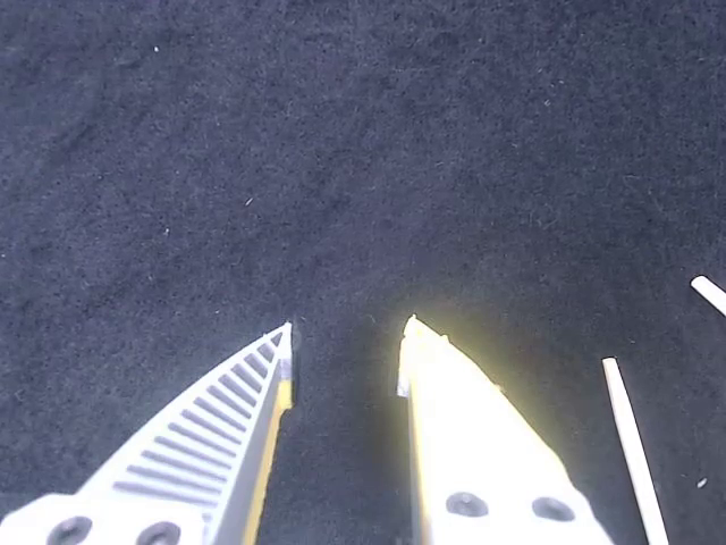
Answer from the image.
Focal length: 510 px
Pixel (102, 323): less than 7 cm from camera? no
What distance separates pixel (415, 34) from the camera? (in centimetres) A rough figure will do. 16
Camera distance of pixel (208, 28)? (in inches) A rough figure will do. 6
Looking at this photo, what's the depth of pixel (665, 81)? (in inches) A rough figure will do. 7
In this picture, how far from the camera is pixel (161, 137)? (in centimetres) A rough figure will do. 16
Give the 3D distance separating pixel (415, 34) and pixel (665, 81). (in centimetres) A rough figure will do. 8
